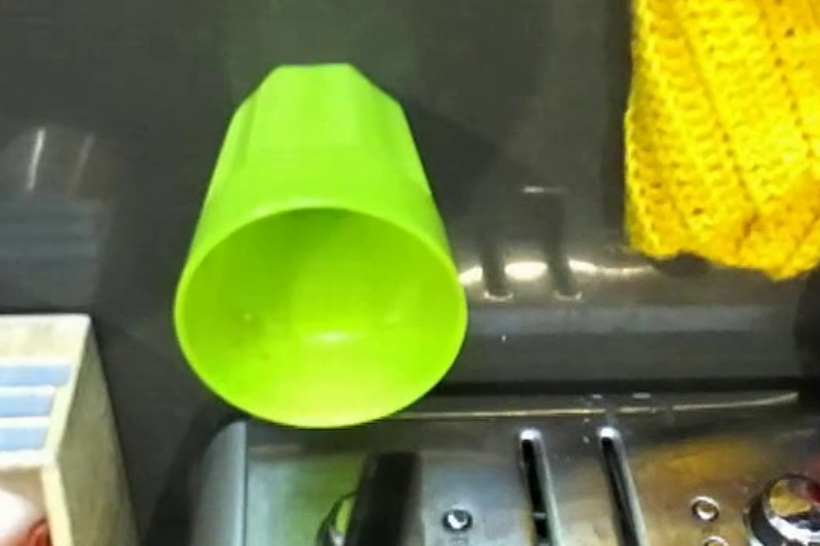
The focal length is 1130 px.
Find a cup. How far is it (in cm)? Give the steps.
Position in the image: (316, 289)
Edges: (253, 92), (352, 423)
Size in pixels = √((352 − 253)² + (423 − 92)²) = 345 px
Physical size ≈ 11.9 cm
Depth = focal length × physical size / size in pixels = 1130 × 11.9 / 345 = 39.0 cm
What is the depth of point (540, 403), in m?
0.49
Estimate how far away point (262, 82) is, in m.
0.40
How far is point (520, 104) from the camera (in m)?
0.42
